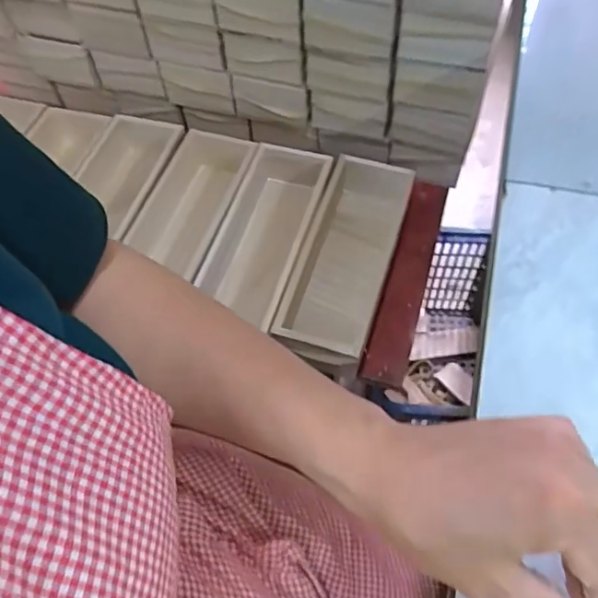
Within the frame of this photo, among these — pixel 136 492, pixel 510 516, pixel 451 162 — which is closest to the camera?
pixel 136 492

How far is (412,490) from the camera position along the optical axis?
0.233 meters

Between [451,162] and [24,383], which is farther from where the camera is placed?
[451,162]

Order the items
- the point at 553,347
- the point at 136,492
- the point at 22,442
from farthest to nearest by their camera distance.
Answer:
the point at 553,347 → the point at 136,492 → the point at 22,442

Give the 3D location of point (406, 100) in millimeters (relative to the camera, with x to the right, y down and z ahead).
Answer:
(135, -246, 697)

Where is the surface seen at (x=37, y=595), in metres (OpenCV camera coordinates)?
(-0.067, 0.076, 0.141)

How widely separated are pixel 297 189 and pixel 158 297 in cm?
52.8

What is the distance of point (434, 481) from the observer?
0.232m

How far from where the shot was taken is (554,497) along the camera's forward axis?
213mm

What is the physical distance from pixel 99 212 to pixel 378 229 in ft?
1.613

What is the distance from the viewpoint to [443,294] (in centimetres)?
113.3

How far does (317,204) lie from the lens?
2.350 ft

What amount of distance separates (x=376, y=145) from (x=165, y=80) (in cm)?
30.7

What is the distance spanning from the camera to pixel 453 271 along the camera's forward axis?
1.067 meters

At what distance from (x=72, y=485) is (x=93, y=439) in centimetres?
1.6

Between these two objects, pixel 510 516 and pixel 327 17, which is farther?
pixel 327 17

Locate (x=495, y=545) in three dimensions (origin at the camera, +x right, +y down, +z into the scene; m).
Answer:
(0.080, 0.100, 0.221)

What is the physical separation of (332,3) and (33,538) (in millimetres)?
616

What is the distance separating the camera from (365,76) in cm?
68.2

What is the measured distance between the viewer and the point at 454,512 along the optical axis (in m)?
0.225

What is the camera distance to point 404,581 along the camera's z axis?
376 mm

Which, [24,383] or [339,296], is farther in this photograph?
[339,296]

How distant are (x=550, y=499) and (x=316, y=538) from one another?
0.189m
